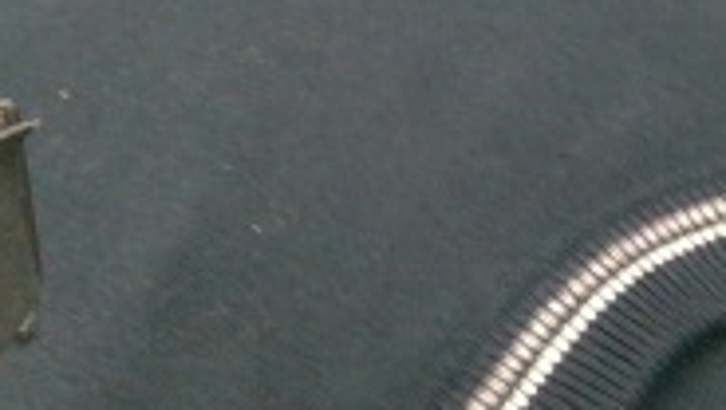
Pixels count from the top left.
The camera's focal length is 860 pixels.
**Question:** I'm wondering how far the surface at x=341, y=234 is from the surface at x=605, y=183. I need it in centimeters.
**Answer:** Around 5.5 centimeters

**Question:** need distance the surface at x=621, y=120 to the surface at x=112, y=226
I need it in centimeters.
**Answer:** Around 11.1 centimeters

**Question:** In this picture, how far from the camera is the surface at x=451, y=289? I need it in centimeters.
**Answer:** Around 16.4 centimeters

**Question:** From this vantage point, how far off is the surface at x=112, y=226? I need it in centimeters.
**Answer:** Around 18.3 centimeters

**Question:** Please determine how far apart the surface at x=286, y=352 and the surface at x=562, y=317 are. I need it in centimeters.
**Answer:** Around 5.0 centimeters

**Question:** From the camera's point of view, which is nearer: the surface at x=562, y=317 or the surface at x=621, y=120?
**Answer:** The surface at x=562, y=317

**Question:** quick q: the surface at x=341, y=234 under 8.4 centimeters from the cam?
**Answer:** No

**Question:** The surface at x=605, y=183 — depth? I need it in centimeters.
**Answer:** Around 17.5 centimeters

